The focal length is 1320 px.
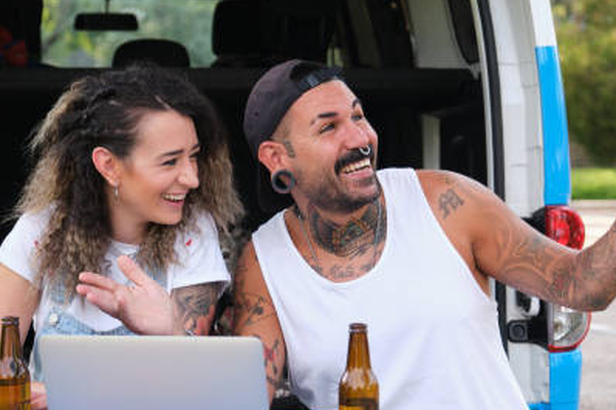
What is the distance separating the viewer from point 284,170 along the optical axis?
305 centimetres

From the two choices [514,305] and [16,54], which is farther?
[16,54]

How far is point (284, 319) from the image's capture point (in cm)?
293

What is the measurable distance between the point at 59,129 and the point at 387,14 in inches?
87.0

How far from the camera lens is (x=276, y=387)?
2.91 meters

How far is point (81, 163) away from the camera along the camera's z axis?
311 cm

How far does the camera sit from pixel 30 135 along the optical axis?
440 centimetres

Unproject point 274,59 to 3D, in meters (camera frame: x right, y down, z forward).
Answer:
(-0.13, -0.55, 5.01)

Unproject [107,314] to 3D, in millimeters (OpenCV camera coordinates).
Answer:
(-451, 247, 2965)

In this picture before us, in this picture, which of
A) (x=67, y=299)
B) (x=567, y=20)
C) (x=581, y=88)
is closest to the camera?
(x=67, y=299)

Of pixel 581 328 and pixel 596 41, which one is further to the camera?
pixel 596 41

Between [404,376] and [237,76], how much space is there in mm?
1618

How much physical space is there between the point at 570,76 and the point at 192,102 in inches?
1286

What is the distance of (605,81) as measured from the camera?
114ft

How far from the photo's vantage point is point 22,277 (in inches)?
119

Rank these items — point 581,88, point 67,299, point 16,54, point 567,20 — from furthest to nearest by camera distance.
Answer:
point 567,20
point 581,88
point 16,54
point 67,299

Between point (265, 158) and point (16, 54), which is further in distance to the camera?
point (16, 54)

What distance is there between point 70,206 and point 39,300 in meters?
0.23

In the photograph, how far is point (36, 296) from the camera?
3.04 meters

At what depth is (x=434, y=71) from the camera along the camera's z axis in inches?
166

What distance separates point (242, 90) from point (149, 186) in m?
1.29

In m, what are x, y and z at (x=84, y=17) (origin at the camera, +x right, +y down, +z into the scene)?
(-0.98, -0.82, 5.79)

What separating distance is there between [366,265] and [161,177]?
51cm
